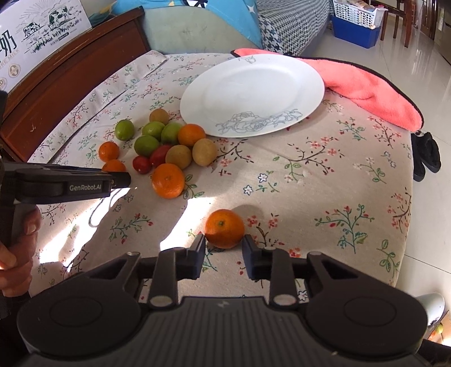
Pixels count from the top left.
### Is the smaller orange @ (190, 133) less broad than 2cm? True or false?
false

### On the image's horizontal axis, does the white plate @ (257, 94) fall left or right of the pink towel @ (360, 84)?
left

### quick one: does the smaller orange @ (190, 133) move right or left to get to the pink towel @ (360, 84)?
right

